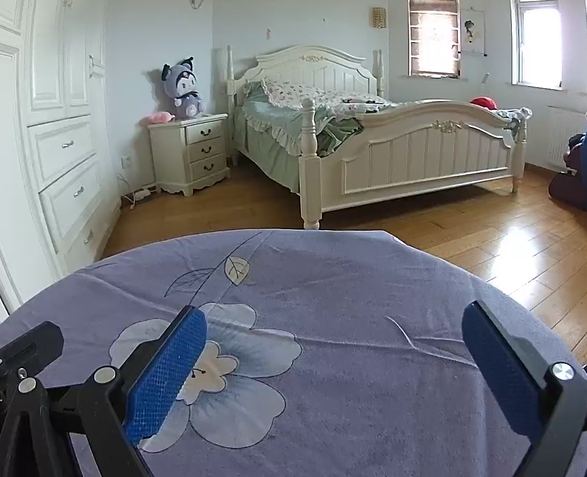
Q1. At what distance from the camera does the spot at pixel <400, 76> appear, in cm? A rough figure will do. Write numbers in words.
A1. Three hundred forty-three centimetres.

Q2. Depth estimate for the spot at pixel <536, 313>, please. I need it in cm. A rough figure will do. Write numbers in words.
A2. Ninety centimetres.

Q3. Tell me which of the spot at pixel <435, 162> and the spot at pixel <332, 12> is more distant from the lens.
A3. The spot at pixel <332, 12>.

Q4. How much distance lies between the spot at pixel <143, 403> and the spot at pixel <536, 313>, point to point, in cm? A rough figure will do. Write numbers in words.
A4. One hundred twenty-six centimetres.

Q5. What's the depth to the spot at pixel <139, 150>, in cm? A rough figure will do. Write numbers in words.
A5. Two hundred thirty-six centimetres.

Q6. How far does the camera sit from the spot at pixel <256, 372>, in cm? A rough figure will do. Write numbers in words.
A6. Twenty-two centimetres.

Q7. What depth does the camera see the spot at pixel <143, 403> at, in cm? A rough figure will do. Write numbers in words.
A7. Seven centimetres.

